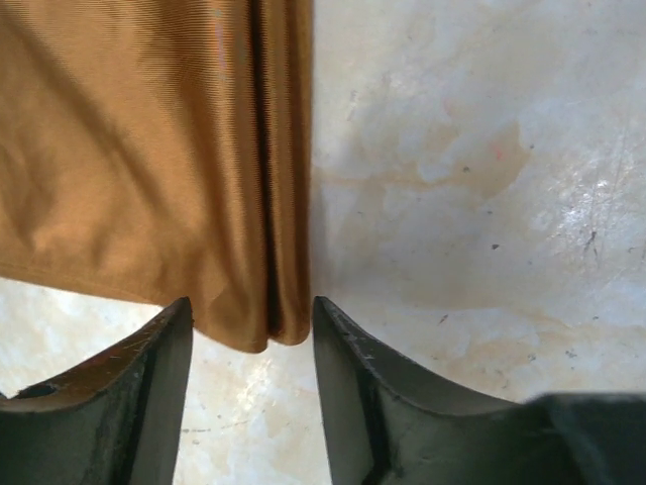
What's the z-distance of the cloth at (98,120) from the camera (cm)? approximately 17.2 cm
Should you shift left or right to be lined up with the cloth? left
